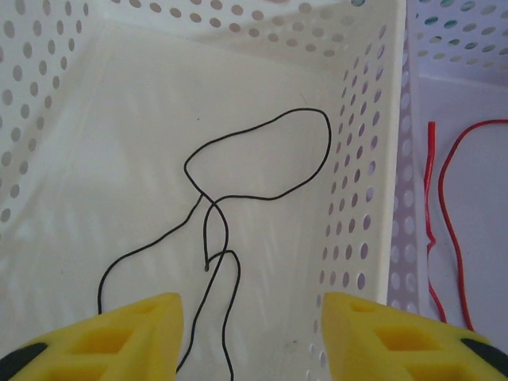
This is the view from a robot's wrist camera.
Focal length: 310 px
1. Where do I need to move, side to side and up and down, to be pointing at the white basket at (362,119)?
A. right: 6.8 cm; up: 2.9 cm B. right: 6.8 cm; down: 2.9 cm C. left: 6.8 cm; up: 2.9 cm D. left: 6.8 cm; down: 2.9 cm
A
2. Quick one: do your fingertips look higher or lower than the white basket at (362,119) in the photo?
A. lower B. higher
A
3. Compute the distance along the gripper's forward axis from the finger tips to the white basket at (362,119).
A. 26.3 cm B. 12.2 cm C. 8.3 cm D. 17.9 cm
B
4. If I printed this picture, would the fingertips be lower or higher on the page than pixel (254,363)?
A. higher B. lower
A
